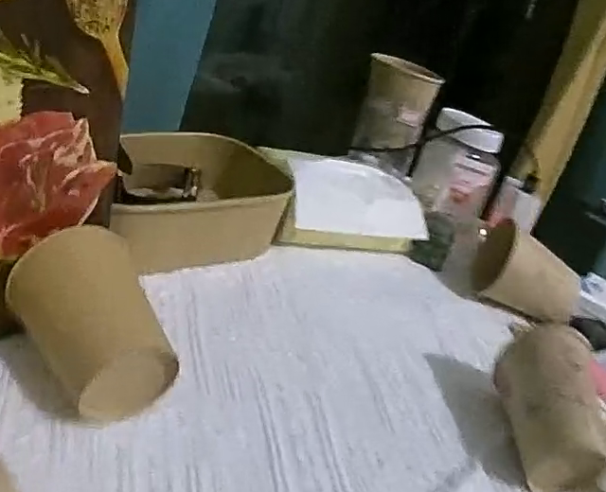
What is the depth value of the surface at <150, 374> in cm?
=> Along the camera's viewing axis, the surface at <150, 374> is 26.5 cm out.
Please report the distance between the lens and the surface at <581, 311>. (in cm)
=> The surface at <581, 311> lies at roughly 52.7 cm from the camera.
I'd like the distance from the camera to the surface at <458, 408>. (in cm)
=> From the lens, the surface at <458, 408> is about 36.2 cm away.
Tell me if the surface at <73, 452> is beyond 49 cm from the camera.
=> No.
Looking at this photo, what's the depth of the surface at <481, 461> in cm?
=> The camera sees the surface at <481, 461> at a depth of 32.6 cm.
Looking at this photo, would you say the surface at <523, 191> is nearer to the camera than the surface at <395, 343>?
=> No.
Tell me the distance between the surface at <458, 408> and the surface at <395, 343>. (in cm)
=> The distance of the surface at <458, 408> from the surface at <395, 343> is about 6.4 cm.
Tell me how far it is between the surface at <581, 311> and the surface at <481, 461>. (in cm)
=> The distance from the surface at <581, 311> to the surface at <481, 461> is 27.0 cm.
